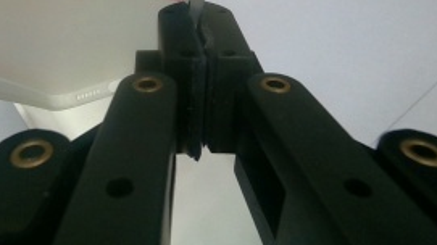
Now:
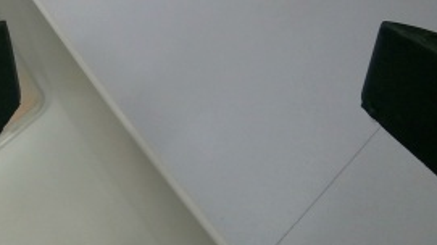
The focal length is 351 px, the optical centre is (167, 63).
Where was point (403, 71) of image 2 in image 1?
on the gripper
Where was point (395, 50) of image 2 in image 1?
on the gripper
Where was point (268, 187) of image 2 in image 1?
hidden
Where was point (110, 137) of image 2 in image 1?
hidden
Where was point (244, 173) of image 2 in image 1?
hidden
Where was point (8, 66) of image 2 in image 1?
on the gripper
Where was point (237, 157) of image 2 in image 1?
hidden
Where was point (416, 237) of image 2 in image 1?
out of view
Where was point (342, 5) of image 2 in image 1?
out of view
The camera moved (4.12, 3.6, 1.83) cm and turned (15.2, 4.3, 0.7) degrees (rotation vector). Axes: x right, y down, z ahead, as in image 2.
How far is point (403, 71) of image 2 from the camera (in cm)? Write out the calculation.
Same point in image 1: it moves with the camera, so can't triangulate
Estimated depth ≈ 7.7 cm
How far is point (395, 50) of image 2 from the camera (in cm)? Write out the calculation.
Same point in image 1: it moves with the camera, so can't triangulate
Estimated depth ≈ 7.8 cm
